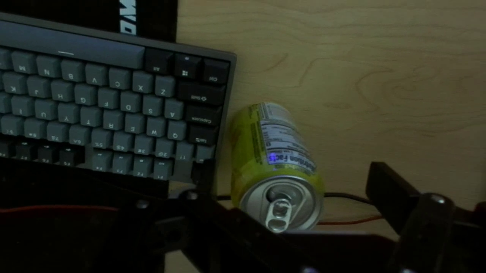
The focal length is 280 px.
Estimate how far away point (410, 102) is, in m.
0.28
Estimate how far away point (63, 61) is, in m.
0.23
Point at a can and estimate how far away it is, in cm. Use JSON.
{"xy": [277, 184], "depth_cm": 18.2}
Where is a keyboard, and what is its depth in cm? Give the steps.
Location: (115, 97)
Opposite edges: (94, 170), (118, 33)
Span in pixels = sqrt((118 - 94)^2 + (170 - 33)^2) = 139 px
Physical span ≈ 13.1 cm
Depth = focal length * physical span / span in pixels = 280 * 13.1 / 139 = 26.4 cm
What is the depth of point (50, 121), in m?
0.26
